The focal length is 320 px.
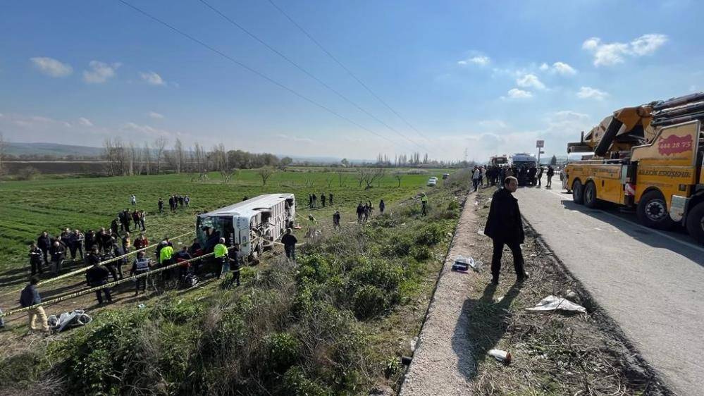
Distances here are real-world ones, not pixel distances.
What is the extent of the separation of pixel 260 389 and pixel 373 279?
2.49 meters

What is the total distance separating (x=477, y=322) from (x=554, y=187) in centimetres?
2060

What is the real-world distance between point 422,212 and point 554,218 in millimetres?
5969

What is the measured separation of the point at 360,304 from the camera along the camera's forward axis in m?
5.17

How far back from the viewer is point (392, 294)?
5309 mm

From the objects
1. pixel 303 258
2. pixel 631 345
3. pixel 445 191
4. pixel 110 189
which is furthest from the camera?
pixel 110 189

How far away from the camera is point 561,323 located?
3.98 meters

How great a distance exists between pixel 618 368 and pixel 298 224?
21.6 metres

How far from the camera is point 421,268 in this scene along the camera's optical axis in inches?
260

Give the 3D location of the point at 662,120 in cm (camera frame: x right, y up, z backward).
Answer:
(920, 231, -938)

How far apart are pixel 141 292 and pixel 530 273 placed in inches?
463

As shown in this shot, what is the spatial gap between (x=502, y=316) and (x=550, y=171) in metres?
19.9

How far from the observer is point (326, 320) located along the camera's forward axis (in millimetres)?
4375

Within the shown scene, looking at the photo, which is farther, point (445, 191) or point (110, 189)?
point (110, 189)

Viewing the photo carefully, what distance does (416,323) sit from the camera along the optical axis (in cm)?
457

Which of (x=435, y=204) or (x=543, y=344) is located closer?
(x=543, y=344)

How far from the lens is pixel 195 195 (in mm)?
42250

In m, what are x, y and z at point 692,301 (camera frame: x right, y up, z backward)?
(4.78, -1.46, -4.44)

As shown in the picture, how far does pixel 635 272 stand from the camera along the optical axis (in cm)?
558

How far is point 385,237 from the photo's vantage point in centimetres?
990

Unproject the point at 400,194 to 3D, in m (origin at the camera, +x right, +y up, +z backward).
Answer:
(6.87, 0.55, -44.72)

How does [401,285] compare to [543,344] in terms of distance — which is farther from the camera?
[401,285]

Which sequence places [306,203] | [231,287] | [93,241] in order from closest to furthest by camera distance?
1. [231,287]
2. [93,241]
3. [306,203]
